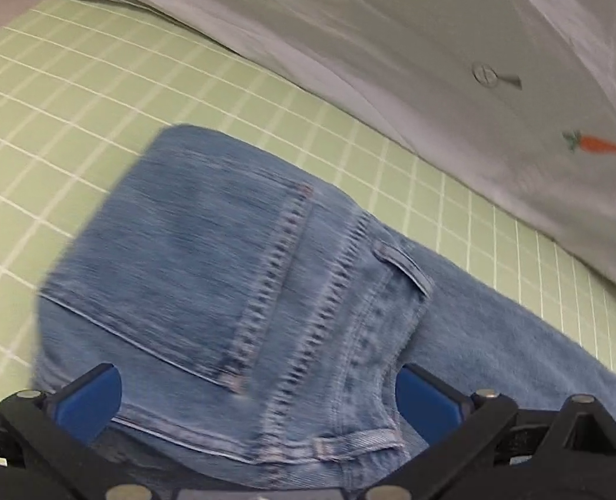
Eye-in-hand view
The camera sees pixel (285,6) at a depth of 399 millimetres.
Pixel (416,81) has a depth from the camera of 410 millimetres.
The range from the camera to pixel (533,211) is 469 millimetres.
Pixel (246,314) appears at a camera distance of 224 millimetres.
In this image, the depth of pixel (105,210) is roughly 229 millimetres.
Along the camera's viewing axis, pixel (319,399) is 240 millimetres out.
